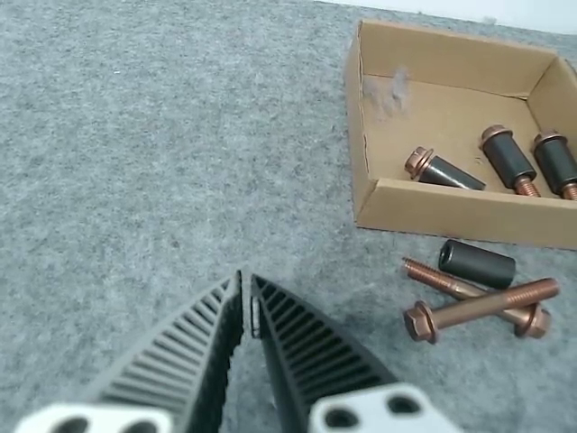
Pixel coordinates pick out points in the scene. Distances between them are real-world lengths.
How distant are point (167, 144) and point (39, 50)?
0.402ft

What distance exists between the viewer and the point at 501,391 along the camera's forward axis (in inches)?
6.97

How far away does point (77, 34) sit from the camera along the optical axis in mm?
278

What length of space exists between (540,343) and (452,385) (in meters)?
0.053

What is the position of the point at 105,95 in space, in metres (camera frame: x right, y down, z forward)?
(-0.111, -0.078, 0.249)

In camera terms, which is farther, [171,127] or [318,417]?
[171,127]

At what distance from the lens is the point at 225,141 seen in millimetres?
237

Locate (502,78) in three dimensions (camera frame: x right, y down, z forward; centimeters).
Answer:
(16.2, -10.9, 30.7)

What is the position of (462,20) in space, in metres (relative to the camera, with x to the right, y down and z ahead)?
(0.173, -0.199, 0.402)

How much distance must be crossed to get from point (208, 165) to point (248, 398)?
123 millimetres

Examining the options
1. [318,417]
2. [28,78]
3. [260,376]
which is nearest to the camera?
[318,417]

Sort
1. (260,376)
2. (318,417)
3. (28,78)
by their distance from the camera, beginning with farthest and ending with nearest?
(28,78), (260,376), (318,417)

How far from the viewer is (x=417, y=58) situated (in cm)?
29.7

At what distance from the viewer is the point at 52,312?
0.573 feet

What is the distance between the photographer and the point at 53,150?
0.733 feet

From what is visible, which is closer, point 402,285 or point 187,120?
point 402,285

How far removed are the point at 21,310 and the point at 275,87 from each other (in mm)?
189

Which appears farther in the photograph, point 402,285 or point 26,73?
point 26,73

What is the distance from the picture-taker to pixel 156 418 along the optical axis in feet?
0.229

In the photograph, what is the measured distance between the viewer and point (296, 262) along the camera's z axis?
0.651 feet

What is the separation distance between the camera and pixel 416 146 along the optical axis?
27.6cm

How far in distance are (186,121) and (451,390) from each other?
19.8 cm

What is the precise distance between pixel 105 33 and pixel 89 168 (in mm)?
120
